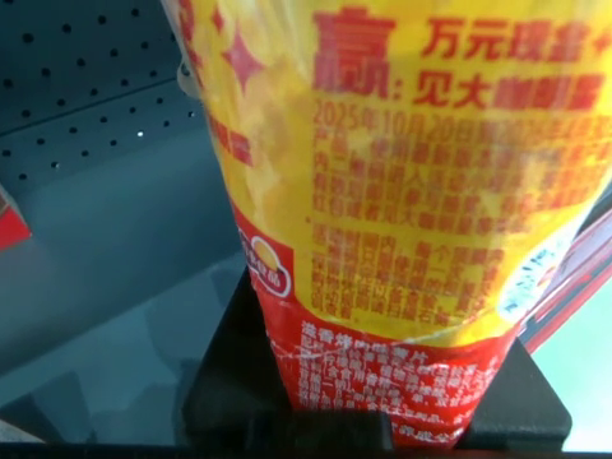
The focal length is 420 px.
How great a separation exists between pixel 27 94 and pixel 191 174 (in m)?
0.125

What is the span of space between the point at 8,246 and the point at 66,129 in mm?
93

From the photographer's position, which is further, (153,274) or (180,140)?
(180,140)

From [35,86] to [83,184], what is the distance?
0.081m

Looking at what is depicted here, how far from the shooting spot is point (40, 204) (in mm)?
326

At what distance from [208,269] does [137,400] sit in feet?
0.315

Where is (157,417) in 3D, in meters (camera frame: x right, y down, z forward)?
(-0.082, 0.104, 0.235)

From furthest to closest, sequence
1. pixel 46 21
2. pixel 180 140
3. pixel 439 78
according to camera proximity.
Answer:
1. pixel 180 140
2. pixel 46 21
3. pixel 439 78

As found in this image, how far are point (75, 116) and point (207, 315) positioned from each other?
17.8 cm

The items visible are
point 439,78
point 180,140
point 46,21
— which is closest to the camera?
point 439,78

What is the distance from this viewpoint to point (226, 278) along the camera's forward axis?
298 mm

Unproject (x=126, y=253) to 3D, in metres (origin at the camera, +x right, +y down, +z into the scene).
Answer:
(-0.127, 0.017, 0.305)

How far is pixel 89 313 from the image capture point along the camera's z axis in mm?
273

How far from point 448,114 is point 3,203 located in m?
0.311

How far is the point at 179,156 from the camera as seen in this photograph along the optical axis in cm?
37.6

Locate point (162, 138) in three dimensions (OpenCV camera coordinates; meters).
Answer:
(-0.124, -0.080, 0.373)

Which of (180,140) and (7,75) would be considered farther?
(180,140)

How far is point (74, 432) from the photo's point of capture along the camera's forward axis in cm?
22.7

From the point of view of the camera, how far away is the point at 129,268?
297 mm

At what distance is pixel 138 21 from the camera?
30.3 cm

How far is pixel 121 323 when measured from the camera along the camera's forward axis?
27.1 cm

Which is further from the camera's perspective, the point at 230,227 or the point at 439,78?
the point at 230,227

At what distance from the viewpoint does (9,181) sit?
12.22 inches
